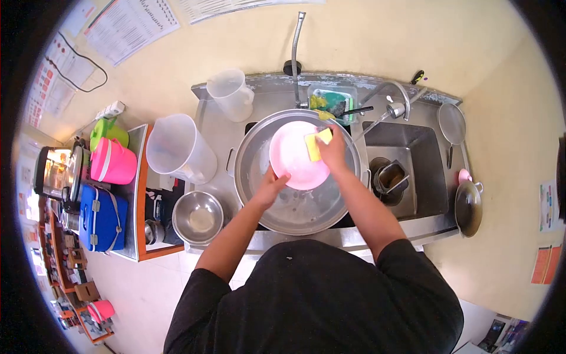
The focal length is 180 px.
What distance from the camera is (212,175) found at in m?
0.680

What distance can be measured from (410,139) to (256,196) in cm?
104.3

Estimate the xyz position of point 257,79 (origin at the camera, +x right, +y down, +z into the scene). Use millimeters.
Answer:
(-167, -413, 679)

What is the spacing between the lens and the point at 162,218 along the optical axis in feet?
4.278

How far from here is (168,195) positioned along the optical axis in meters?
1.423

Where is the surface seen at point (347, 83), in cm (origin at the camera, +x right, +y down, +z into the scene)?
(22.8, -41.8, 71.4)

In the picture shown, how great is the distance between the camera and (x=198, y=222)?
0.640m

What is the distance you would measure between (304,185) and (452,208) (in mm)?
853

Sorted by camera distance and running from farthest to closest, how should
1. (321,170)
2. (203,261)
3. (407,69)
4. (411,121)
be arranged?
(411,121), (407,69), (321,170), (203,261)

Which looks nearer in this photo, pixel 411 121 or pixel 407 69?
pixel 407 69

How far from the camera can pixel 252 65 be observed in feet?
2.165

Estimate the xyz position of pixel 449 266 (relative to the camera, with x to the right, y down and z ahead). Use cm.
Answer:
(128.8, 75.1, 96.6)

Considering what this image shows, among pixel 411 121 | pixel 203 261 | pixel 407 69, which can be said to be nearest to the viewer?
pixel 203 261

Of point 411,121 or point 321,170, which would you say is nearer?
point 321,170

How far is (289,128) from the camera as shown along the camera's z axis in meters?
0.535

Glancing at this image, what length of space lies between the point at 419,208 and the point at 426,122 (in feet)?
1.705

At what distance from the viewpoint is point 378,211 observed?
0.401 m

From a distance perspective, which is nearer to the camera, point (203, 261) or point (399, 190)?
point (203, 261)

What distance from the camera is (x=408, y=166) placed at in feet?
3.357

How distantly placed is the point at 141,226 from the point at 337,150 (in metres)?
1.050

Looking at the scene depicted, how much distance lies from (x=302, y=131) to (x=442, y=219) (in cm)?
82.9

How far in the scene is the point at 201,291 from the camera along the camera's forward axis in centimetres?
26.0

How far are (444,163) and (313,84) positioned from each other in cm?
78.8
